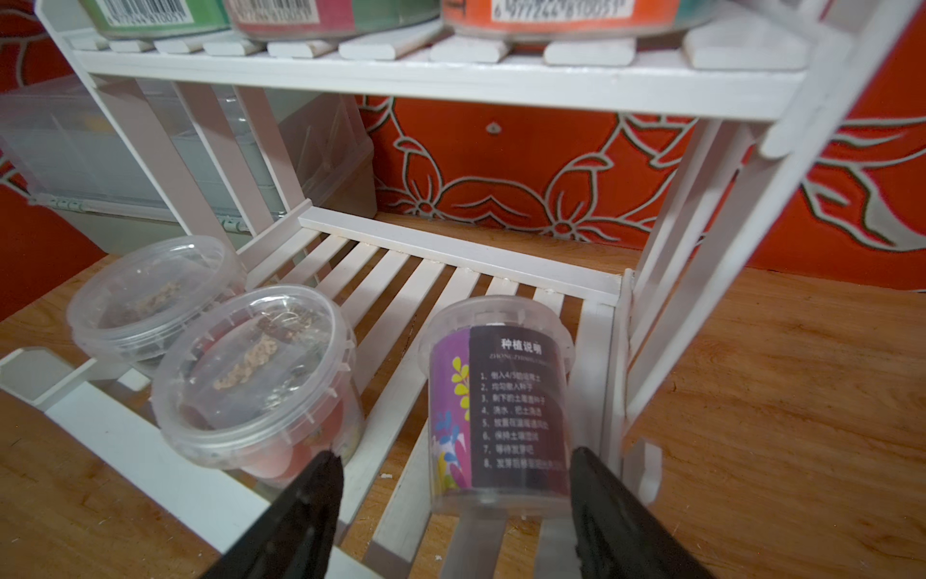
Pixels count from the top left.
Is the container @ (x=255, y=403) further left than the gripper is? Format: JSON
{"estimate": true}
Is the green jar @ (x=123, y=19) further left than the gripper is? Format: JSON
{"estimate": true}
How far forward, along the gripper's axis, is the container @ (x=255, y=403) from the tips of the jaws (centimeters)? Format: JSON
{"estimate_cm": 2.2}
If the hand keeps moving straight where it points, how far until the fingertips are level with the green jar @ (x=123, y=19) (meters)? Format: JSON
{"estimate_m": 0.095}
